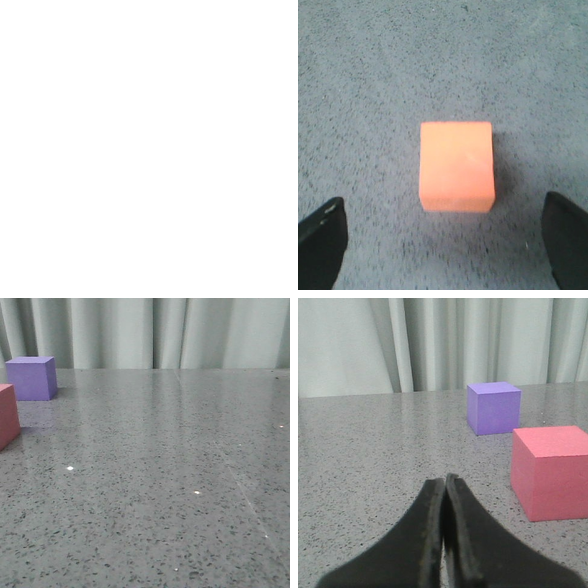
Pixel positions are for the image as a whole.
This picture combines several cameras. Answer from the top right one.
how far do I still have to push forward to be even with the orange cube at (456, 165)
A rough figure will do. Say it as you would aloud. twelve centimetres
Are you pointing at the orange cube at (456, 165) closely enough that the miss is under 5 centimetres? True or false? true
